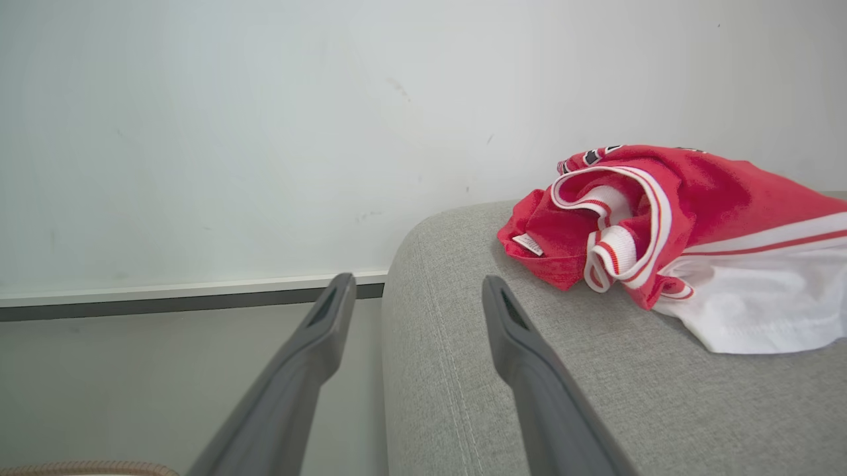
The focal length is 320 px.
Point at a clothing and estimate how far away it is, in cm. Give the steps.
Pixel: (675, 222)
Endpoints: (659, 311), (721, 157)
Span in the image = √((721 − 659)² + (311 − 157)²) = 166 px
Physical span ≈ 9.5 cm
Depth = focal length × physical span / span in the image = 320 × 9.5 / 166 = 18.3 cm
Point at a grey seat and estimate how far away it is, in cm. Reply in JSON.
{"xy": [707, 414], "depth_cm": 15.0}
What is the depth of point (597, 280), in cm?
21.2
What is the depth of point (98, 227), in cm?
54.0
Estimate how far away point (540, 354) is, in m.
0.074
